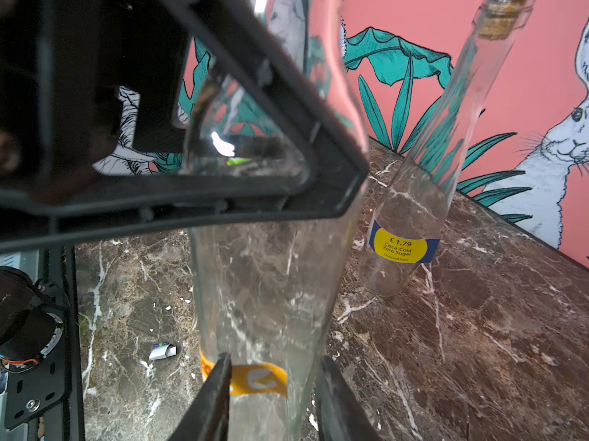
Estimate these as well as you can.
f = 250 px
Relative to my gripper, is the bottle near x=411, y=212 on the left or the right?
For alignment with the bottle near x=411, y=212, the direction of travel is right.
Relative to my gripper, is the yellow price label near x=401, y=250 on the left or the right?
For alignment with the yellow price label near x=401, y=250, the direction of travel is right.
From the fingertips, how far forward (along the gripper axis) is the yellow price label near x=401, y=250? No need to be exact.
The along-axis distance from the fingertips to the yellow price label near x=401, y=250 works out to 18 cm.
